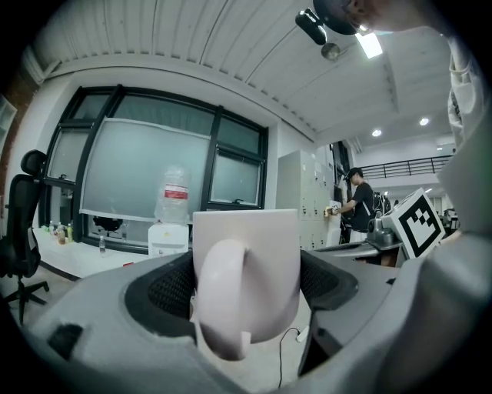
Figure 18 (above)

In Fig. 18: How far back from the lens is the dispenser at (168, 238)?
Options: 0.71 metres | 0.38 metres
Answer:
0.71 metres
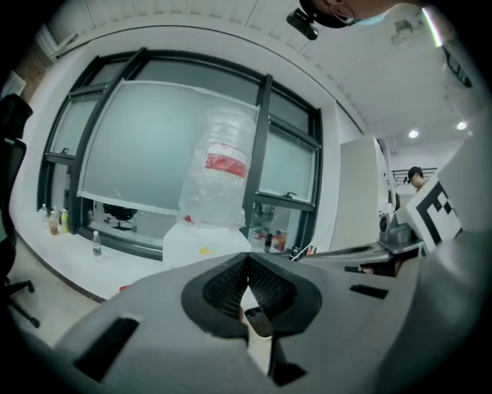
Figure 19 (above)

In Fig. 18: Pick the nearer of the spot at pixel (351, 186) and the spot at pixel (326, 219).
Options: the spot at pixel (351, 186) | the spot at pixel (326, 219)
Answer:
the spot at pixel (326, 219)
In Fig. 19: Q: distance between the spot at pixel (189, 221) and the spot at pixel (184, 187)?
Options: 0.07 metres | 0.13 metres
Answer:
0.13 metres
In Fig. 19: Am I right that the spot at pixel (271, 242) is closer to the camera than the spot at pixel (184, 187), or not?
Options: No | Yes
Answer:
No
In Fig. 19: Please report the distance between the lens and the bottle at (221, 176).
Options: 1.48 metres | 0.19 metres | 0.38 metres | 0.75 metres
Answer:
0.38 metres
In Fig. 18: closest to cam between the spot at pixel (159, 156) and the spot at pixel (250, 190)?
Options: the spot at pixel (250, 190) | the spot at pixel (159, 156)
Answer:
the spot at pixel (159, 156)
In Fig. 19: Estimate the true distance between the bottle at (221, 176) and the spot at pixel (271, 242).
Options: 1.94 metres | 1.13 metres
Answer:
1.13 metres
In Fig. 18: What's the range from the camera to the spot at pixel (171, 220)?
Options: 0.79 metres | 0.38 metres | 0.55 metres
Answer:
0.79 metres
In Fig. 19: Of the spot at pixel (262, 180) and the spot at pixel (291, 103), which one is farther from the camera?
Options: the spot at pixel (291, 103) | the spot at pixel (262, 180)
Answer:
the spot at pixel (291, 103)
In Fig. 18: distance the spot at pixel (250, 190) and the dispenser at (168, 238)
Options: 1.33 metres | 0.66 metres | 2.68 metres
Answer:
1.33 metres
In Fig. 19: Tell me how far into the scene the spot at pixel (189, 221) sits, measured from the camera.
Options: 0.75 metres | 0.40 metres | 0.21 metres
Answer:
0.40 metres
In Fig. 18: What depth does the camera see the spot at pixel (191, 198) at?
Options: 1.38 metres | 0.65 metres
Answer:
1.38 metres
